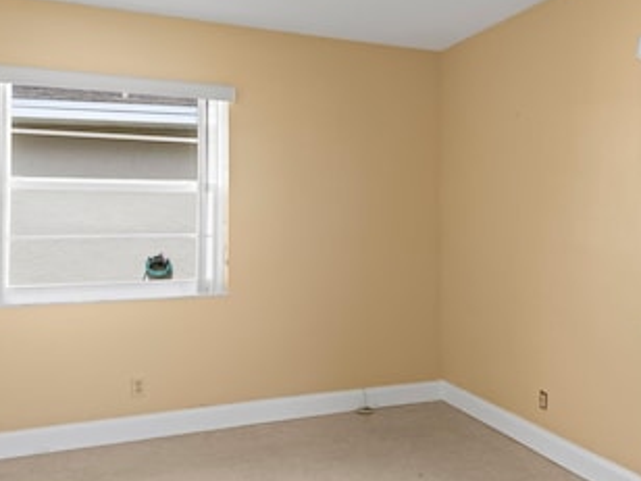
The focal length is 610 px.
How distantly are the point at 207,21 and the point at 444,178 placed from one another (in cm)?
191

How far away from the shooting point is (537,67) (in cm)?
334

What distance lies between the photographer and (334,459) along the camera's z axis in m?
3.38

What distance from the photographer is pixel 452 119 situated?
4.25 m

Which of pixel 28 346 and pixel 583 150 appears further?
pixel 28 346

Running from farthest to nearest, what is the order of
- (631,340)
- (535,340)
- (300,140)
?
(300,140) > (535,340) > (631,340)

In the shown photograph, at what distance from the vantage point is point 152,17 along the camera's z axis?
3.74 metres

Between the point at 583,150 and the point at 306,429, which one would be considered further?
the point at 306,429

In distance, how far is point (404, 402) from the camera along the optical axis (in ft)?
14.1

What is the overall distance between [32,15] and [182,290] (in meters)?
1.77

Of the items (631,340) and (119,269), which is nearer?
(631,340)

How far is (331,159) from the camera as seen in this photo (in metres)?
4.15

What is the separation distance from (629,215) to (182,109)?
8.78 ft

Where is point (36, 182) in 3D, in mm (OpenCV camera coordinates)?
(-1595, -341, 3686)

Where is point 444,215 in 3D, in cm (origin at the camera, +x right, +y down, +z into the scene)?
(91, -18, 437)

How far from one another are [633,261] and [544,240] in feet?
2.09

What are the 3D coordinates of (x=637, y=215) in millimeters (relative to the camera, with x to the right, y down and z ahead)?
(1476, -116, 2706)

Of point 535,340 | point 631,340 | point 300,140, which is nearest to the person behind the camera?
point 631,340

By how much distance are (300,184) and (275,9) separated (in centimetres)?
111

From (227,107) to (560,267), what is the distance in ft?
7.32

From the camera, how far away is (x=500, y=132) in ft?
12.2

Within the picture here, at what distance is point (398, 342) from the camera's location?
171 inches

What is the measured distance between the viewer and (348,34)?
4.02 metres
